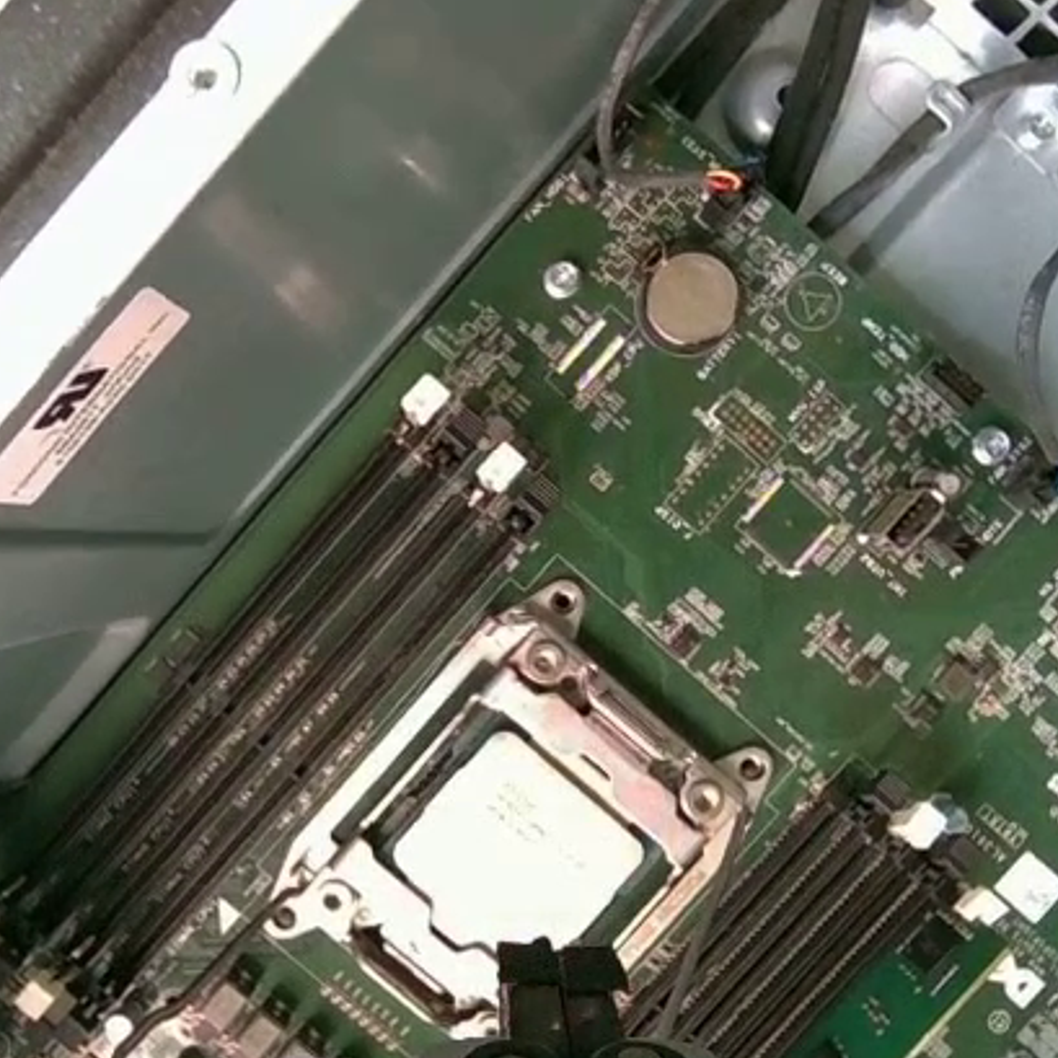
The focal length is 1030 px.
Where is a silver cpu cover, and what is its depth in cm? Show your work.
Pixel: (529, 805)
Edges: (391, 984), (638, 702)
Size in the image = √((638 - 391)² + (984 - 702)²) = 375 px
Actual size ≈ 8.3 cm
Depth = focal length · actual size / size in the image = 1030 · 8.3 / 375 = 22.8 cm
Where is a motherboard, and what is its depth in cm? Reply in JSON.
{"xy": [679, 598], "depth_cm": 22.5}
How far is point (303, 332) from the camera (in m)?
0.17
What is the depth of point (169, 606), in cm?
22.5
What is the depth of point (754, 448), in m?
0.22
